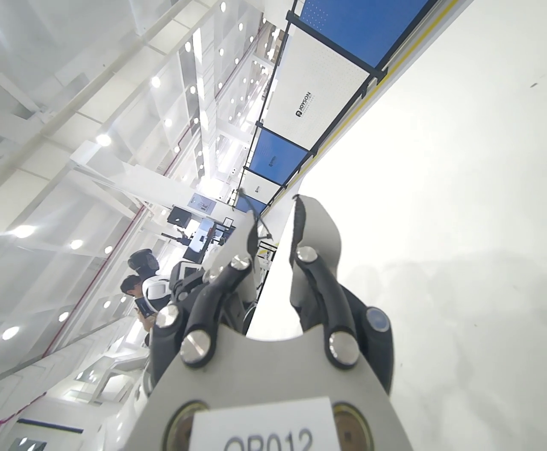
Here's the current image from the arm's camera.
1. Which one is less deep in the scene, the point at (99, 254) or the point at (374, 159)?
The point at (374, 159).
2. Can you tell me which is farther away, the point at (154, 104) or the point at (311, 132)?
The point at (154, 104).
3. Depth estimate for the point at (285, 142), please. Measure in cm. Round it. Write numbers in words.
Three hundred fifteen centimetres.
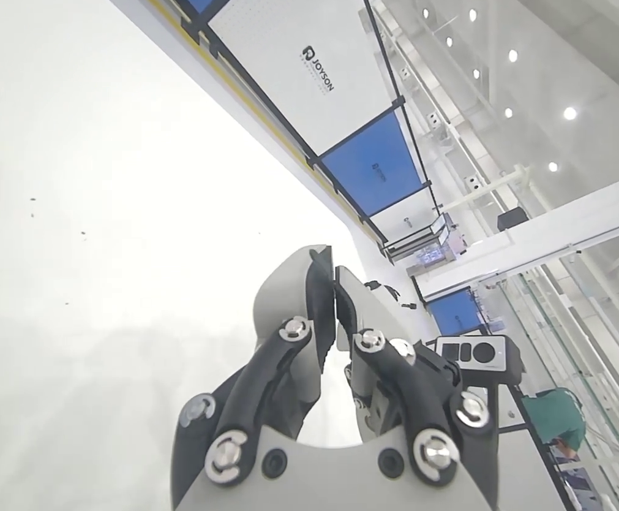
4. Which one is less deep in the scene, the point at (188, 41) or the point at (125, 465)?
The point at (125, 465).
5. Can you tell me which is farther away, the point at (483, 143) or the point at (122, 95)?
The point at (483, 143).
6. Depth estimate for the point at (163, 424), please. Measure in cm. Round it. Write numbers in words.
Eighteen centimetres.
